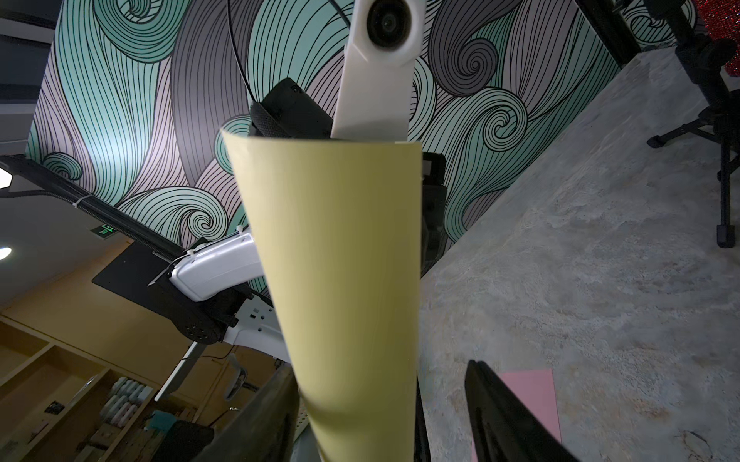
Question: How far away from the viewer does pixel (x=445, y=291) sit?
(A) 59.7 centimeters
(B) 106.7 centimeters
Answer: A

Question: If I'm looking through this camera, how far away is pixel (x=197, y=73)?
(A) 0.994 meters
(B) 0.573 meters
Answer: B

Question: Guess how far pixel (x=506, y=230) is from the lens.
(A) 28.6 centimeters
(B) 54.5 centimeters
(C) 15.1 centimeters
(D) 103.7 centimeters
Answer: B

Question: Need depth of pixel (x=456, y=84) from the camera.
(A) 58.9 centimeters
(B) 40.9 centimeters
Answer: A

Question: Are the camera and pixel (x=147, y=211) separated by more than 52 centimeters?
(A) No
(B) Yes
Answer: B

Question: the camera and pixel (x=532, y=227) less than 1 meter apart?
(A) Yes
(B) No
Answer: A

